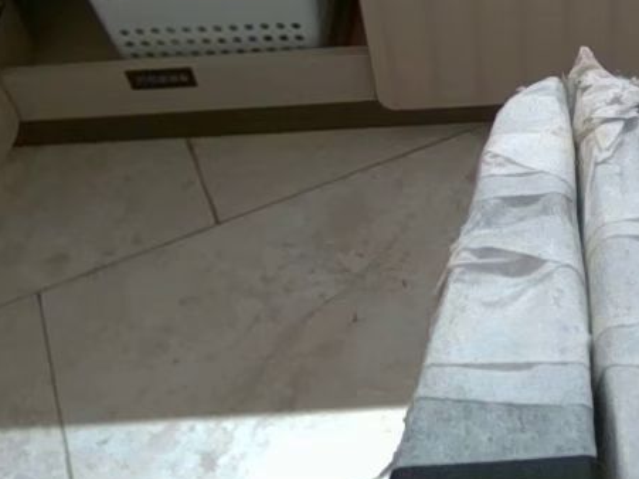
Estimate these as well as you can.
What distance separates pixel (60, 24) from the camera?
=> It's 107.7 cm away.
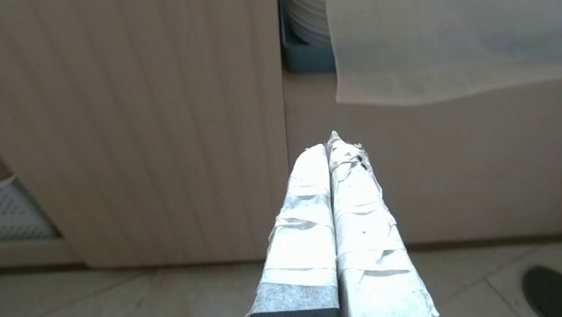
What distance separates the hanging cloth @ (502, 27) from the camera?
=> It's 51.3 cm away.
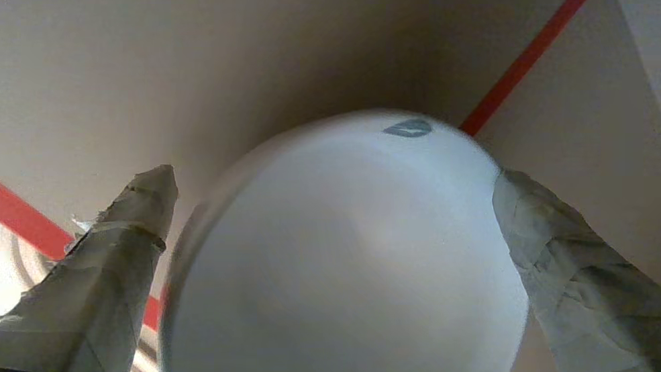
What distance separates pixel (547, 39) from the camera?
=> It's 22.8 cm away.
